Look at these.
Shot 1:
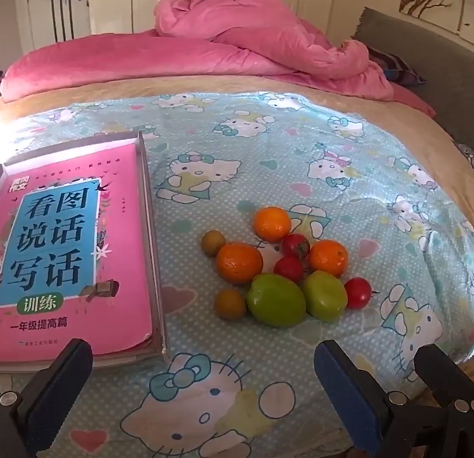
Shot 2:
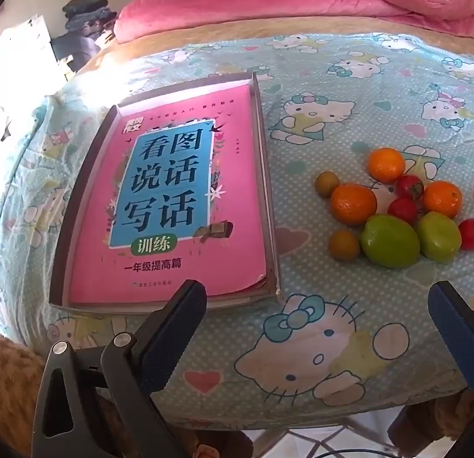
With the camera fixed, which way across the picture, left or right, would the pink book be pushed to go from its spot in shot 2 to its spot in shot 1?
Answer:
Left.
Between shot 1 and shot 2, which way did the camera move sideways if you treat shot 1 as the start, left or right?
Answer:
Left.
